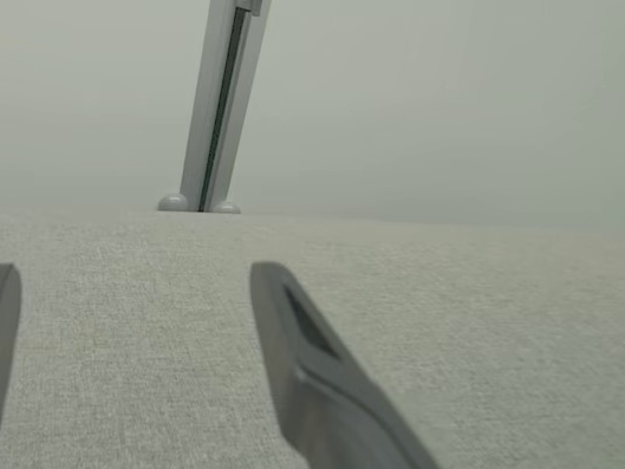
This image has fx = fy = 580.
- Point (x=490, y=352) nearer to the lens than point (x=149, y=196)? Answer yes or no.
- yes
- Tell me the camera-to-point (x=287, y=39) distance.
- 692 mm
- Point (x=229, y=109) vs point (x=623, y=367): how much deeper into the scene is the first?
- 358 mm
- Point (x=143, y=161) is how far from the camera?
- 708 mm
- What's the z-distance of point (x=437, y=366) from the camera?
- 308 mm
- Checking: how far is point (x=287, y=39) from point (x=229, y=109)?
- 103 mm
